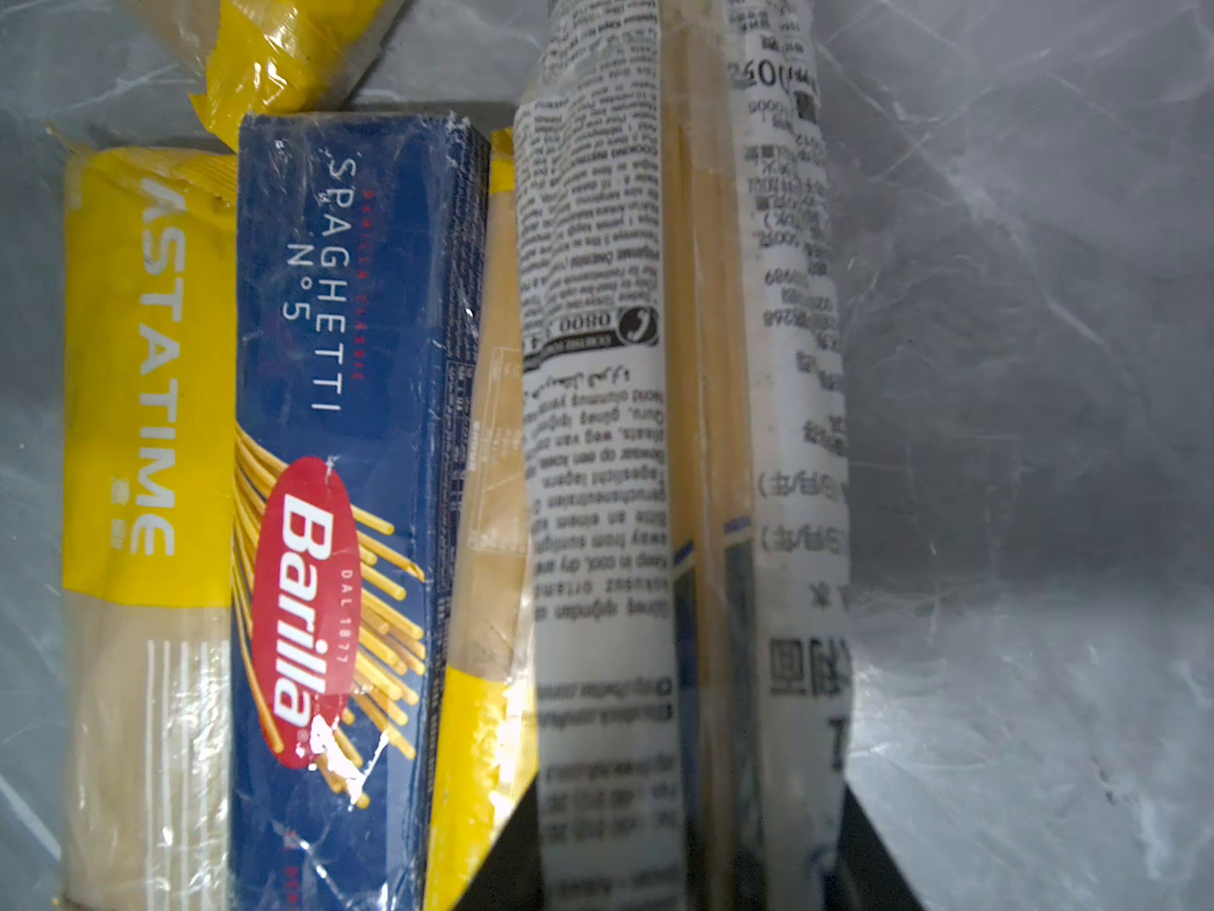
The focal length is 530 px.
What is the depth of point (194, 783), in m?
0.172
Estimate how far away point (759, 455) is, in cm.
8.0
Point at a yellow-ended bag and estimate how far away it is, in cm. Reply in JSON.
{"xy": [477, 738], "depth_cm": 15.0}
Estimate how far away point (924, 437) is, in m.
0.165
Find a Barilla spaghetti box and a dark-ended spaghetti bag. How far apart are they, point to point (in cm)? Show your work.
Barilla spaghetti box: pixel (349, 491), depth ≈ 15.0 cm
Dark-ended spaghetti bag: pixel (603, 410), depth ≈ 8.1 cm
Difference across the image ≈ 8.4 cm
Depth difference = 15.0 − 8.1 = 6.9 cm
Straight-line distance = √(difference across the image² + depth difference²) = √(8.4² + 6.9²) = 10.9 cm
